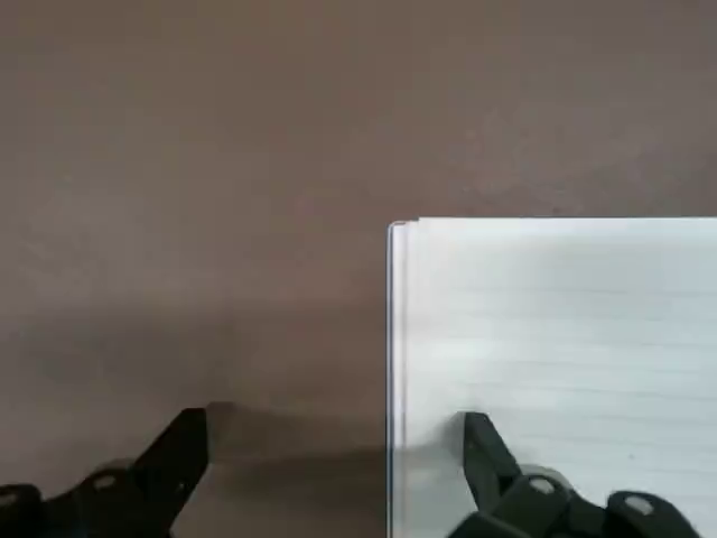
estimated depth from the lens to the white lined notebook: 0.145 metres.
